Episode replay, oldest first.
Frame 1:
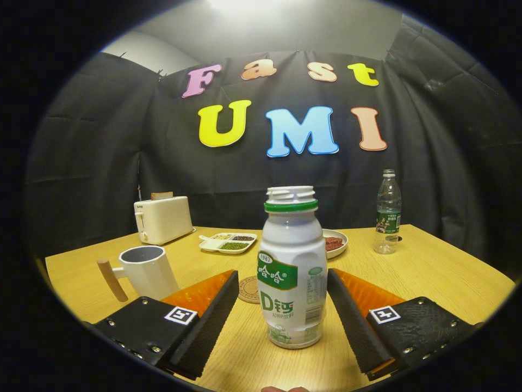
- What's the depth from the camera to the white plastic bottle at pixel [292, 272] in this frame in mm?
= 102
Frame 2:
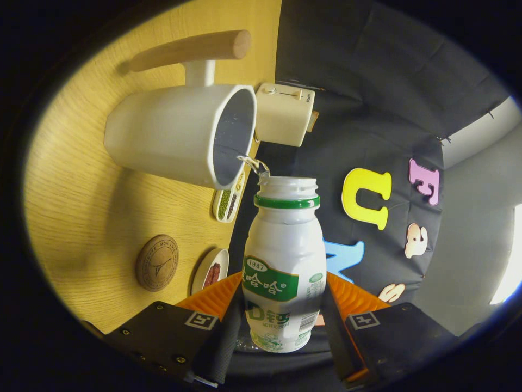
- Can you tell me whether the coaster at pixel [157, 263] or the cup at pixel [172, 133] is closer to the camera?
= cup
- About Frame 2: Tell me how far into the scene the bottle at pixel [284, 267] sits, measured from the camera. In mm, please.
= 87
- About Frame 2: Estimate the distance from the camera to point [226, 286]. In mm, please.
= 112
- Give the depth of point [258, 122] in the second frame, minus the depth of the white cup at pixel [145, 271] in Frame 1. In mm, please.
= 284
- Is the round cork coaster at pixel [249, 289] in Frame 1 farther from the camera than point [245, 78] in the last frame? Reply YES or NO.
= NO
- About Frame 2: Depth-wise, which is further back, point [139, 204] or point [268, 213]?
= point [139, 204]
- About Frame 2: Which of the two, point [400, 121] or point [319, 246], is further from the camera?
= point [400, 121]
